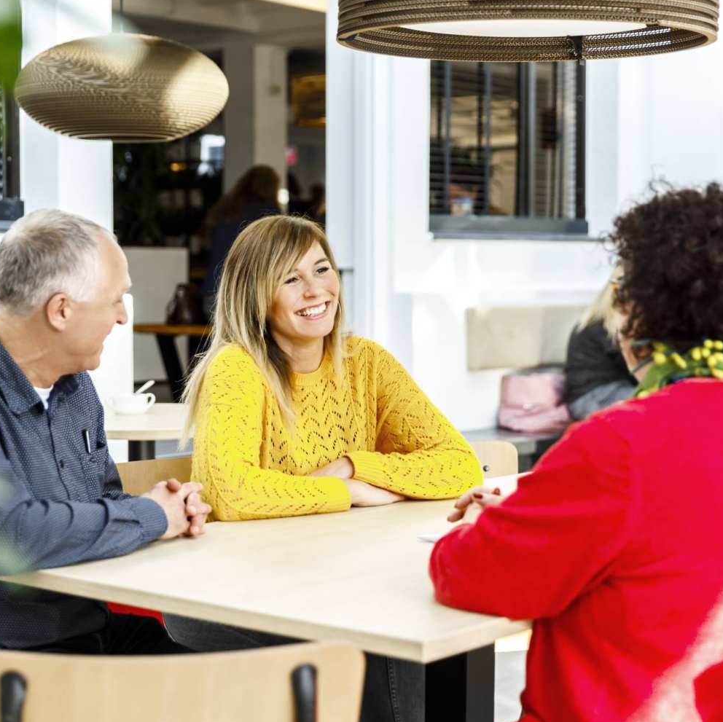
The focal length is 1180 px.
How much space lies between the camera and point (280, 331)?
8.47 ft

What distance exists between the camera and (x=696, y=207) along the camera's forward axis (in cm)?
145

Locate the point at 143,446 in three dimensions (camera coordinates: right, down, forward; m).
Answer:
(-0.76, 0.30, 4.12)

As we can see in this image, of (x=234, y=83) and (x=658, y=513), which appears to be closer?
(x=658, y=513)

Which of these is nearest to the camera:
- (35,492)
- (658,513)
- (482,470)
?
(658,513)

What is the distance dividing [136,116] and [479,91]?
327cm

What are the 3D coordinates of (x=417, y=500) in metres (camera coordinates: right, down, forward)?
(0.12, 0.29, 2.42)

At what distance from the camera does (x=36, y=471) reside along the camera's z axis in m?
1.87

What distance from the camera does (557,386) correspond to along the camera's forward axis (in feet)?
20.8

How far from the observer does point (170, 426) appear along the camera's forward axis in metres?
3.67

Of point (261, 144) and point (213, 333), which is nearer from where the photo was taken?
point (213, 333)

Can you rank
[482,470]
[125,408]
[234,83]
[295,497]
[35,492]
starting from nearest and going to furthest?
[35,492]
[295,497]
[482,470]
[125,408]
[234,83]

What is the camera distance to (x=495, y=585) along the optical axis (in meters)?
1.47

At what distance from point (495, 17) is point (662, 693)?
1.12 meters

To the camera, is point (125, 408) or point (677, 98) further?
point (677, 98)

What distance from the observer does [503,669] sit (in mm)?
3875

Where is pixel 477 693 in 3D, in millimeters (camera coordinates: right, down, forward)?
(170, 491, 1743)

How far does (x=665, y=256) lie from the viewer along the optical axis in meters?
1.43

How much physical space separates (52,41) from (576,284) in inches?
246

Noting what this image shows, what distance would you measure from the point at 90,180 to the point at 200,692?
411 cm

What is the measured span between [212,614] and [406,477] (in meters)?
0.89

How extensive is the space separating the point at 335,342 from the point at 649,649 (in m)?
1.32

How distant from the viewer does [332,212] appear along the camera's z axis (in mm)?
5981
